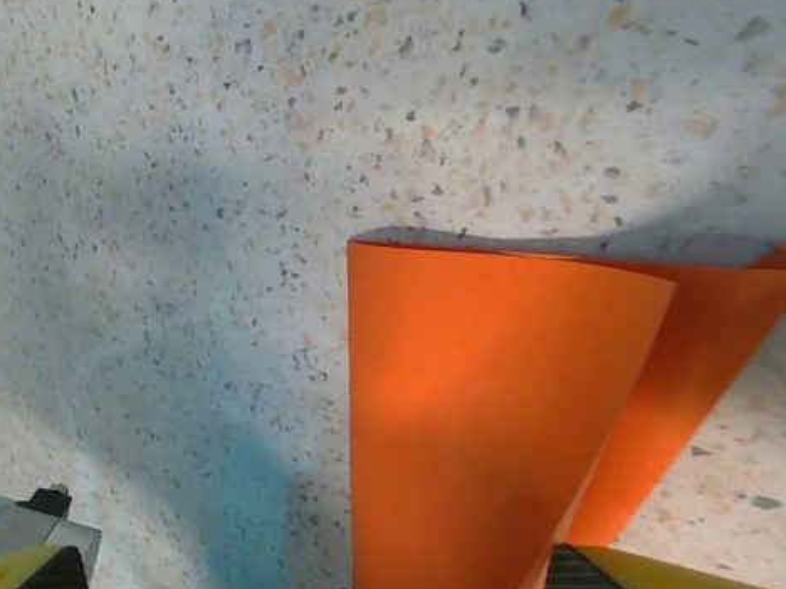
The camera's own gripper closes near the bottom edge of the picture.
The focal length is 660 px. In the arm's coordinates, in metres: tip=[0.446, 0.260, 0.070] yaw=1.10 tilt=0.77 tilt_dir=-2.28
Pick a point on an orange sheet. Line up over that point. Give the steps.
Orange sheet: pixel (529, 390)
Spot straight below the gripper: (501, 448)
Gap right in the image ≈ 0.004 m
Gap up in the image ≈ 0.013 m
Image right, in the arm's axes = (cos(yaw), sin(yaw)) = (cos(1.10), sin(1.10)) = (0.454, 0.891)
Image up, in the arm's axes = (-sin(yaw), cos(yaw)) = (-0.891, 0.454)
Move = gap right * image right + gap up * image up = 0.004 * (0.454, 0.891) + 0.013 * (-0.891, 0.454) = (-0.010, 0.009) m
New position = tip + move = (0.446, 0.260) + (-0.010, 0.009) = (0.436, 0.269) m
Distance to move = sqrt((-0.010)^2 + 0.009^2) = 0.013 m
Lined up before moving (within 0.02 m)? 0.013 < 0.02, so yes
